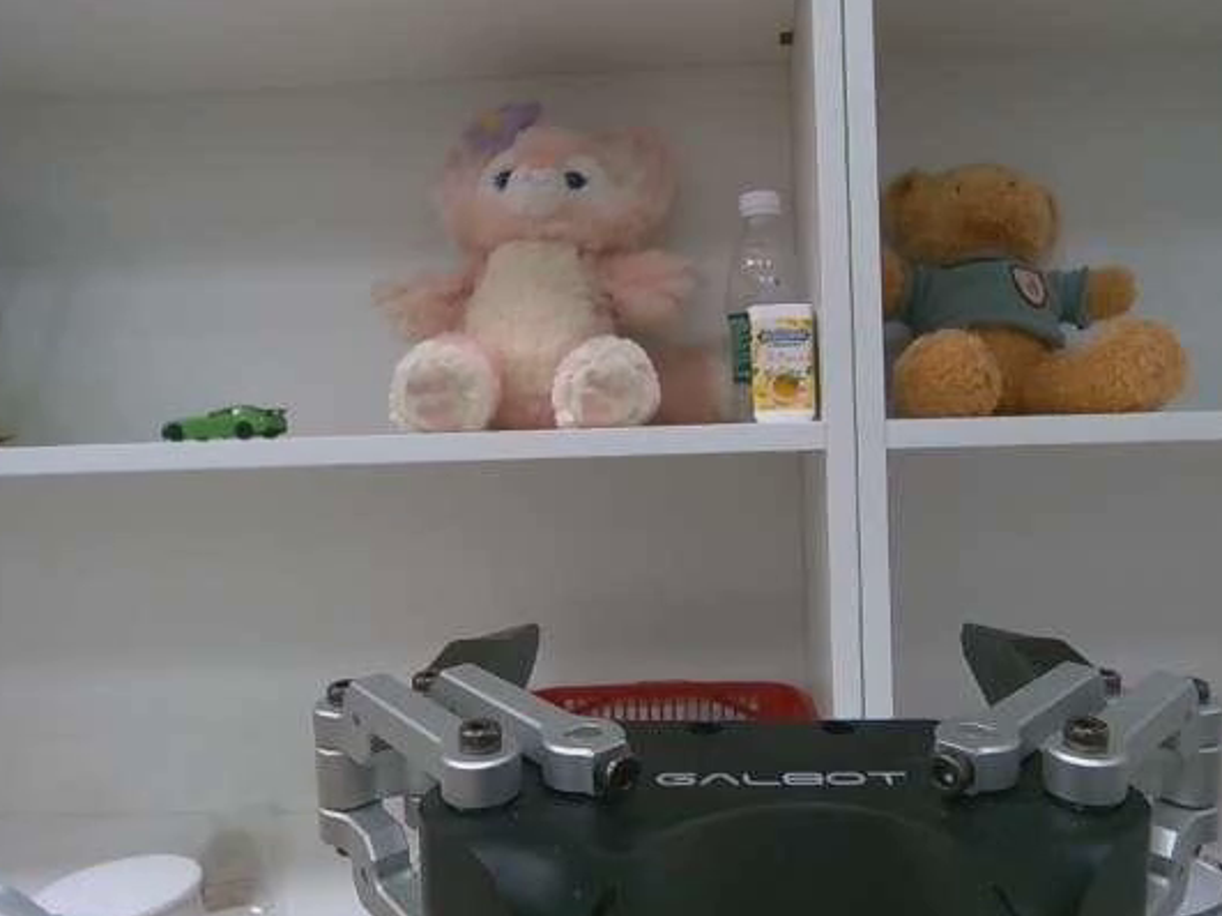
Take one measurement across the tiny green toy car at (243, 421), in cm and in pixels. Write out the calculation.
Actual size ≈ 8.2 cm
Endpoints: (166, 424), (286, 420)
Size in pixels = √((286 − 166)² + (424 − 420)²) = 120 px
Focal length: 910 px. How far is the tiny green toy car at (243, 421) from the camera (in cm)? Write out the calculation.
Depth = focal length × actual size ÷ size in pixels = 910 × 8.2 ÷ 120 = 62.2 cm
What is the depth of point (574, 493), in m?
0.82
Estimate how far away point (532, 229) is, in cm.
69.7
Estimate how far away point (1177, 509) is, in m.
0.81
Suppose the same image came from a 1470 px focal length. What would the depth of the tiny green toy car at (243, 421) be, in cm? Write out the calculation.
Depth = focal length × actual size ÷ size in pixels = 1470 × 8.2 ÷ 120 = 100.4 cm
